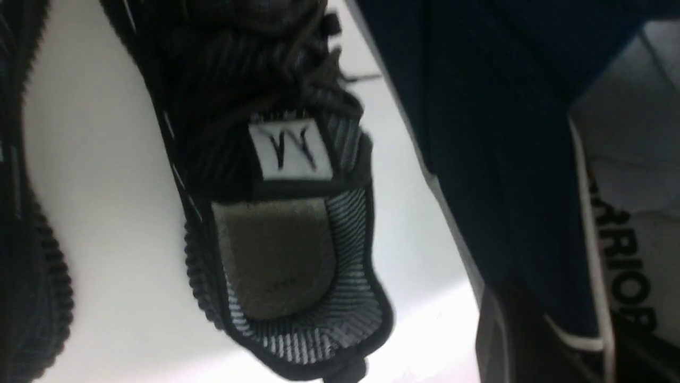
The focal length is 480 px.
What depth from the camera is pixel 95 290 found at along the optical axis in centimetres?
24.7

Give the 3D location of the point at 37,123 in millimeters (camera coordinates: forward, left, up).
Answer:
(231, 146, 36)

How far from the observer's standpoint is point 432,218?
33.7cm

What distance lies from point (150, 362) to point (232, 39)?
0.18 metres

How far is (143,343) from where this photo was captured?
25.9 cm

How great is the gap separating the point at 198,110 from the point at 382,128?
0.16 metres

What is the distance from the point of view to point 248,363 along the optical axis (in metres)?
0.28

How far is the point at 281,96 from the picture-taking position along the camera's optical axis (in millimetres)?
172

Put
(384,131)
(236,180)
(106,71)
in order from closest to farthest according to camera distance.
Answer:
(236,180)
(106,71)
(384,131)

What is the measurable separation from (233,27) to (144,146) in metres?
0.10

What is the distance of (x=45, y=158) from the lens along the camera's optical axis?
23.3 cm

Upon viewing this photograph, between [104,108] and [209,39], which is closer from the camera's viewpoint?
[209,39]

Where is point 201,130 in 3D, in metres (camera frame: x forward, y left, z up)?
(0.171, 0.050, 0.024)

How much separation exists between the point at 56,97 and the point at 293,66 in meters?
0.13

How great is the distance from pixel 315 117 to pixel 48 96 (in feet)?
0.48

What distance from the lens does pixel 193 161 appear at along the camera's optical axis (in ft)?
0.56

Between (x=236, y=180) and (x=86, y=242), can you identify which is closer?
(x=236, y=180)

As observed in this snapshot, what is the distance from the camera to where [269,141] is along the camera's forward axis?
0.16 meters

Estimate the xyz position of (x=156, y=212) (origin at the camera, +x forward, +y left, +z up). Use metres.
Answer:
(0.258, 0.099, -0.008)

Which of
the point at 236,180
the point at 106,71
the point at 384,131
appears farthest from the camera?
the point at 384,131

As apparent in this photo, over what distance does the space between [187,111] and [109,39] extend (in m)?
0.10

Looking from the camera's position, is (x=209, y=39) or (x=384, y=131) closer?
(x=209, y=39)

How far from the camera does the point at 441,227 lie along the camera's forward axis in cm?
34.0
